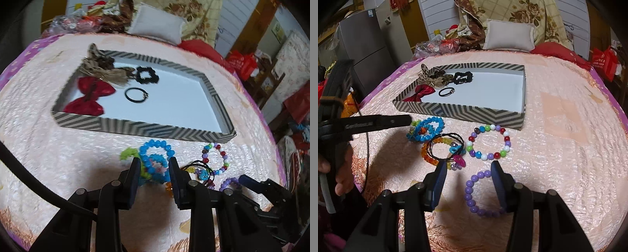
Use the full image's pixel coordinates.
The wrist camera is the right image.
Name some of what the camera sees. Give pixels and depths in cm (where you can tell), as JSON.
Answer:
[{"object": "grey fridge", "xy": [364, 48]}, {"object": "multicolour bead bracelet", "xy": [488, 142]}, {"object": "blue bead bracelet", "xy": [428, 129]}, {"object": "floral quilt", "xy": [531, 11]}, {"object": "striped shallow box", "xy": [464, 113], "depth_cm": 20.3}, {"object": "purple bead bracelet", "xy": [477, 193]}]

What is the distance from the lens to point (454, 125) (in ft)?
0.717

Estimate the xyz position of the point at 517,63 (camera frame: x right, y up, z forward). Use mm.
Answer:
(198, 276, 386)

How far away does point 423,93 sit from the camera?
315 millimetres

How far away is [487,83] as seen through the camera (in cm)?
29.7

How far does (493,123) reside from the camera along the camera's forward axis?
7.66 inches

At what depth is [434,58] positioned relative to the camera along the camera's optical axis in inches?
26.12

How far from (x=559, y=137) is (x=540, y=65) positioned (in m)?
0.368

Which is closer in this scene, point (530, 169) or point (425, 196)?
point (425, 196)

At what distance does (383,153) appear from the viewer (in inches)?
8.12

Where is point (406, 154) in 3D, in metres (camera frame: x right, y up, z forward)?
(-0.113, -0.040, 0.195)

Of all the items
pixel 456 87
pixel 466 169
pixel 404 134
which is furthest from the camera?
pixel 456 87

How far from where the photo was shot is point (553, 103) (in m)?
0.212

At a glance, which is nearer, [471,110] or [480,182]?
[480,182]

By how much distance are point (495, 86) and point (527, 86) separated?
0.283 feet

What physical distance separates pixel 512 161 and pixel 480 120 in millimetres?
89

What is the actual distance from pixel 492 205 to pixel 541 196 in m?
0.076

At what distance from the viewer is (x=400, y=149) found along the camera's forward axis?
0.205m
